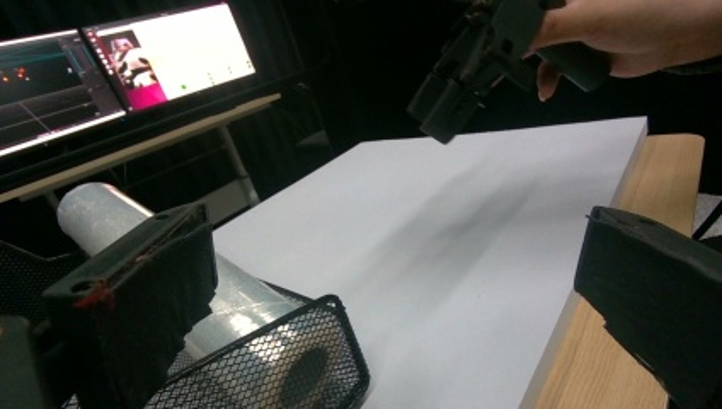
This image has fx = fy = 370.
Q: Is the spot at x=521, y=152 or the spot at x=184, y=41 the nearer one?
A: The spot at x=521, y=152
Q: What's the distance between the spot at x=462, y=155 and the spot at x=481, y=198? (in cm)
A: Approximately 16.2 cm
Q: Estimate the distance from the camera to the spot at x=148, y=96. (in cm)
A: Approximately 161.9 cm
